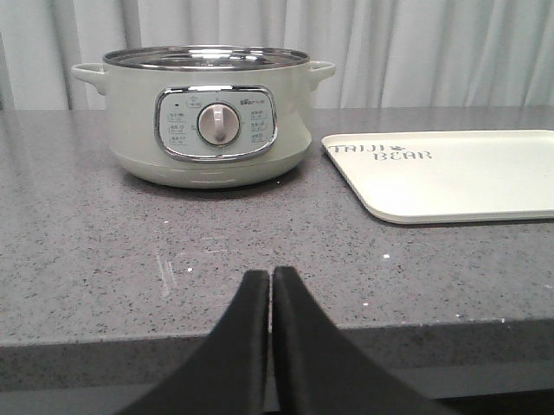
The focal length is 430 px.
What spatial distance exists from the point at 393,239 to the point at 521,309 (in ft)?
0.364

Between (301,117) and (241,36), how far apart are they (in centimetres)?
40.4

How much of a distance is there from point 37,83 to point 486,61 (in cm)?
87.7

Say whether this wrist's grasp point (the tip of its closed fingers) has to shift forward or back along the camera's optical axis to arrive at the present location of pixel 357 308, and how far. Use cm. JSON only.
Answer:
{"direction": "forward", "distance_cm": 17.3}

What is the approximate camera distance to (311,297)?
0.315ft

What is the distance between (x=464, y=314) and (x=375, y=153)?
325 mm

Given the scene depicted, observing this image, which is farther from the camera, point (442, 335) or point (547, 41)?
point (547, 41)

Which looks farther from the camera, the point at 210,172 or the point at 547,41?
the point at 547,41

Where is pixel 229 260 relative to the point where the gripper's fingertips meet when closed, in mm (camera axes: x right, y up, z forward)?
(-30, -28, 226)

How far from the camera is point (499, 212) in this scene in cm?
39.9

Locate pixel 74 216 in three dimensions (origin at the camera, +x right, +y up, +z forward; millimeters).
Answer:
(-185, -27, 418)

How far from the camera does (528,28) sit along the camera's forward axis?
85.9cm

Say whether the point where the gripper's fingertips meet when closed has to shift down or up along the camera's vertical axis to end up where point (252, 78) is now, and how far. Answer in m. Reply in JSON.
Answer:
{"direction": "up", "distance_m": 0.137}

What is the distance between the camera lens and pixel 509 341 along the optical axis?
291mm

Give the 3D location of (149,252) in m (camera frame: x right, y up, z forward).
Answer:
(-0.097, -0.053, 0.357)

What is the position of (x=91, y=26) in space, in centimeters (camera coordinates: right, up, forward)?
(-31.6, 29.5, 78.0)

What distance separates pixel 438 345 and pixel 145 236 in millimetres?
249

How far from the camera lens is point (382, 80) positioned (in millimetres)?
874

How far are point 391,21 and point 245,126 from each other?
555 millimetres

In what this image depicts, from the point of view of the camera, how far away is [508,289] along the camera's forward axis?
0.315 meters

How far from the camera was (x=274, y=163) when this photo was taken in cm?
45.9

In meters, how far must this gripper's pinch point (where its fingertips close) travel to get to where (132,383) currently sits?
0.208

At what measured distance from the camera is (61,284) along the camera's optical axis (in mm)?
317

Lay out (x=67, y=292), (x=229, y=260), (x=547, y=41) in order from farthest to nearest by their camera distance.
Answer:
(x=547, y=41) → (x=229, y=260) → (x=67, y=292)

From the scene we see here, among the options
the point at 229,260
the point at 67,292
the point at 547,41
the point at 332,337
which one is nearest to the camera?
the point at 332,337

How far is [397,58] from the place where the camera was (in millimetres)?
846

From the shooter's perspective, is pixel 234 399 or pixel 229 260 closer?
pixel 234 399
